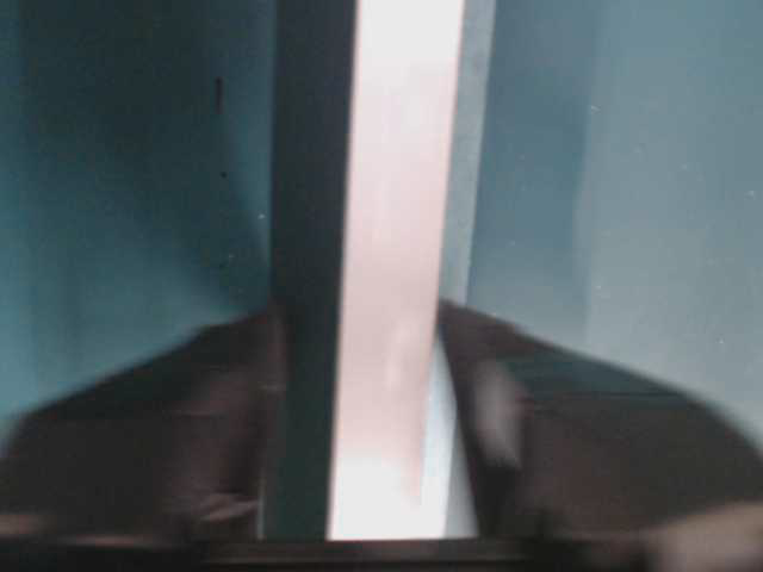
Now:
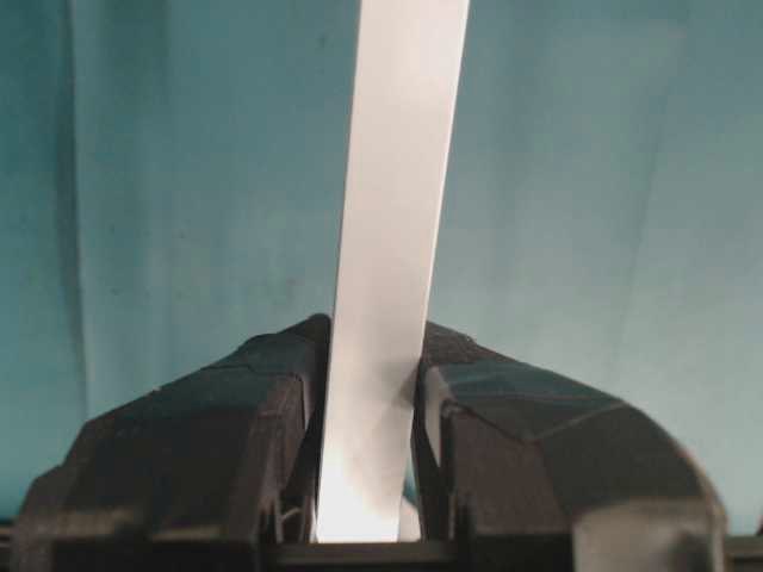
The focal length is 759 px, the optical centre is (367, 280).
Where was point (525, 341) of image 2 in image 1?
out of view
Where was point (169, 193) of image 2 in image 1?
out of view
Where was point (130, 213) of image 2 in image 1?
out of view
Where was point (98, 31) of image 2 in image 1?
out of view
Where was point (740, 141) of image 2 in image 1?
out of view
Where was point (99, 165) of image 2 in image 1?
out of view
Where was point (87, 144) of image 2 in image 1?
out of view
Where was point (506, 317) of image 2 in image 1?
out of view
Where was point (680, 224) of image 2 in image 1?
out of view
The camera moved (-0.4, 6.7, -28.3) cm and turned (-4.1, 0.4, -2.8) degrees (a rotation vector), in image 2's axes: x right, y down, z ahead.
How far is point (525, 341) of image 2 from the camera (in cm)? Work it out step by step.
Match in image 1: out of view, so can't triangulate
Depth ≈ 48.7 cm
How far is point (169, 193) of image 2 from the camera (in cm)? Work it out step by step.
Match in image 1: out of view, so can't triangulate
Depth ≈ 45.2 cm
